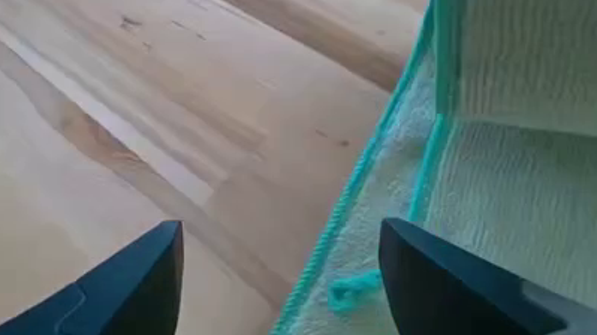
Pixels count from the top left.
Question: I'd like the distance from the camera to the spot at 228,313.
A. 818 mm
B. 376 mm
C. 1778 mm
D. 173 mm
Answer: D. 173 mm

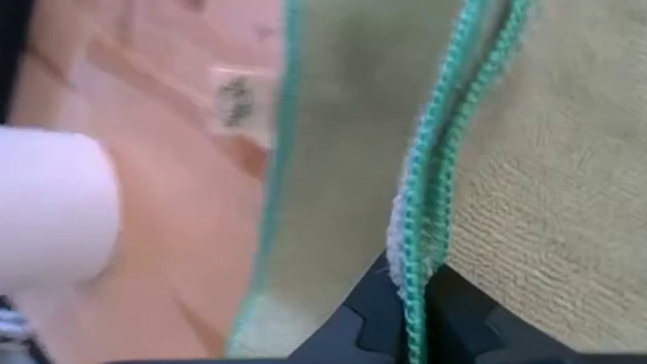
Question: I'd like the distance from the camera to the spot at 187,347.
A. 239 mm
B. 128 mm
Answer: A. 239 mm

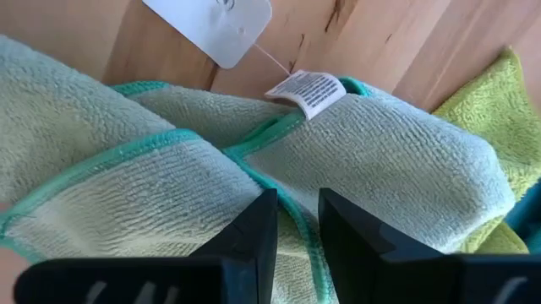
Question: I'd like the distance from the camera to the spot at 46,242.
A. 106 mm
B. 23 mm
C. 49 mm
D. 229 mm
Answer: A. 106 mm

